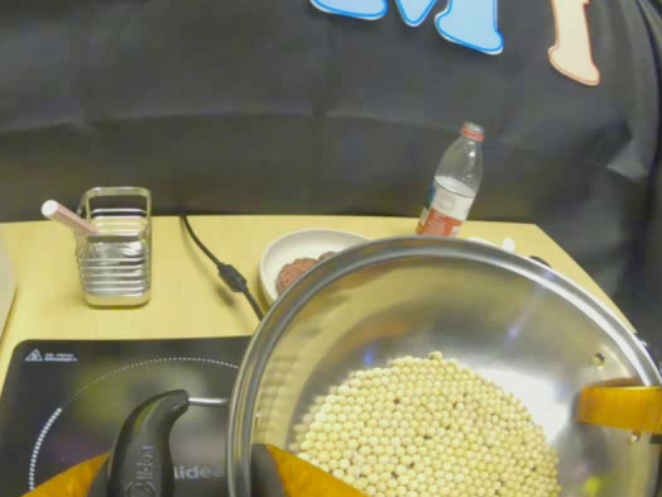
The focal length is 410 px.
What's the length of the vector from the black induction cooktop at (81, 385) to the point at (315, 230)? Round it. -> 37 cm
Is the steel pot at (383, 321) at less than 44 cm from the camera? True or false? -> true
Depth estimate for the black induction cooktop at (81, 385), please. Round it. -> 24 cm
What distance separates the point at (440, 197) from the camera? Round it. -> 56 cm
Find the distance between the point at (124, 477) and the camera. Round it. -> 9 cm
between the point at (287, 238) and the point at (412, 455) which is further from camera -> the point at (287, 238)
